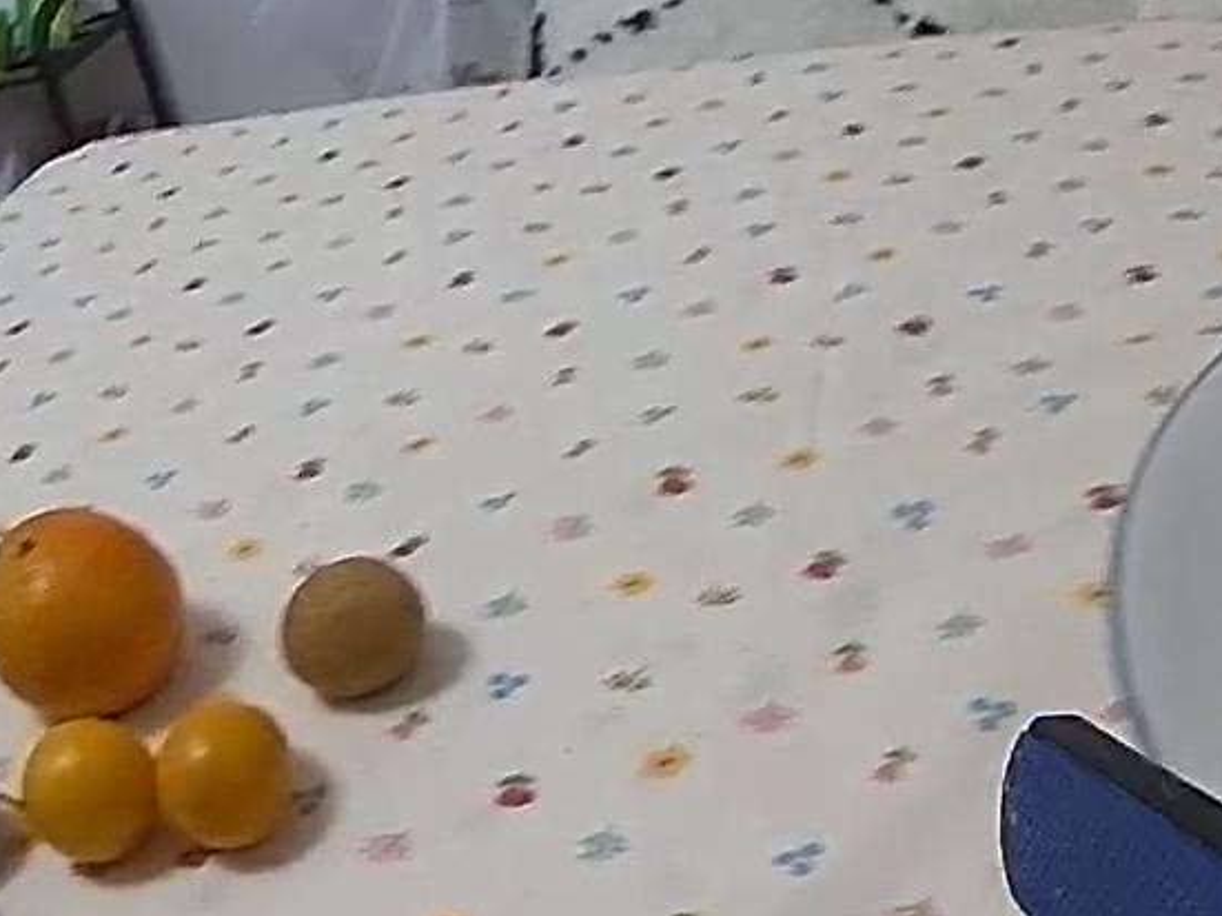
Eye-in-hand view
<question>Tap the brown round fruit located at 349,628 on its side farthest from the large orange located at 78,608. Does it scoot left or right as the camera sees it?</question>
<answer>left</answer>
<question>To line the large orange located at 78,608 up vertically with the brown round fruit located at 349,628 in the picture, must the large orange located at 78,608 slide to the left?</question>
<answer>no</answer>
